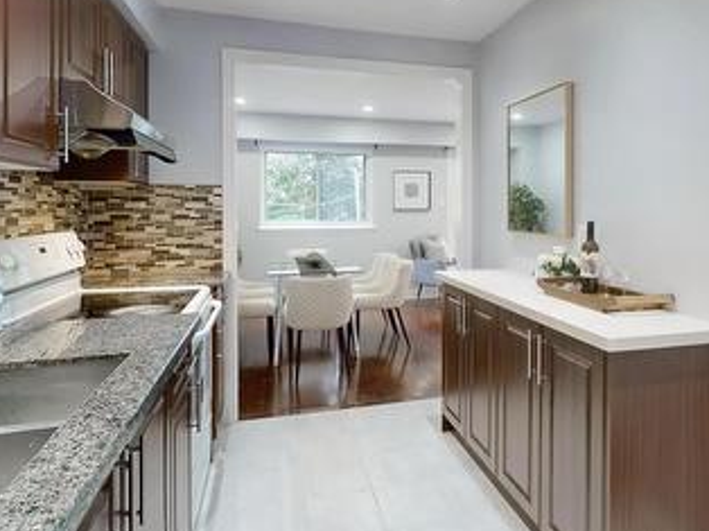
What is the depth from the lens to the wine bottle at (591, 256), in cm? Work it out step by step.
Edges: (590, 220), (590, 293)
Physical span across the view ≈ 30.9 cm
Span in pixels = 293 - 220 = 73 px
Focal length ≈ 490 px
Distance = focal length · physical span / span in pixels = 490 · 30.9 / 73 = 207.4 cm
